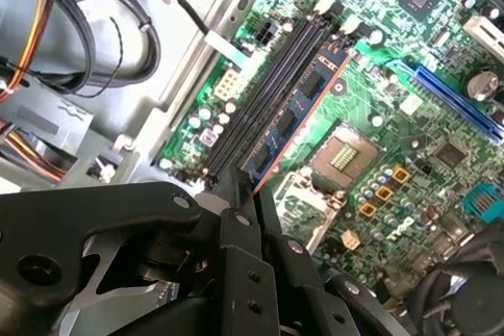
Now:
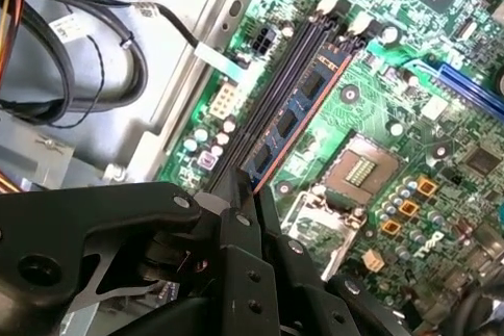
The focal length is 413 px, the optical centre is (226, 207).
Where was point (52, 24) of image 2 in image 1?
[80, 4]
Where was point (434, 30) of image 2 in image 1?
[414, 36]
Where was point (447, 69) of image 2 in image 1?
[423, 70]
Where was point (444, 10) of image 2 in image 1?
[423, 19]
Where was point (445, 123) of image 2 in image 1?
[419, 118]
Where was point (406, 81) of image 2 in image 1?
[388, 79]
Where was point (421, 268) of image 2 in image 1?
[392, 250]
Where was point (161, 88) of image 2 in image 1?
[172, 70]
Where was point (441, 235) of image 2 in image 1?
[411, 220]
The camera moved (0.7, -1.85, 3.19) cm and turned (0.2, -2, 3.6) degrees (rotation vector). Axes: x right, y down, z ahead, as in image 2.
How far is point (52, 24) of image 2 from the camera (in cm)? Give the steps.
Same point in image 1: (80, 4)
Lens distortion: small
Corrected for the turn = (80, 4) rotated by (-0.2, 2, -3.6) degrees = (84, 17)
Parallax in x = 84 - 52 = 32 px
Pixels from centre = 84 - 226 = -142 px
Depth = (focal length * move right - pixels from centre * move ahead) / parallax = (413 * 0.7 - (-142) * 3.19) / 32 = (289.1 - (-452.98)) / 32 = 742.08 / 32 = 23.2 cm
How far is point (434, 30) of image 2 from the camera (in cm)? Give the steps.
Same point in image 1: (414, 36)
Lens distortion: small
Corrected for the turn = (414, 36) rotated by (-0.2, 2, -3.6) degrees = (420, 23)
Parallax in x = 420 - 434 = -14 px
Pixels from centre = 420 - 226 = 194 px
Depth = (focal length * move right - pixels from centre * move ahead) / parallax = (413 * 0.7 - 194 * 3.19) / (-14) = (289.1 - 618.86) / (-14) = -329.76 / (-14) = 23.6 cm
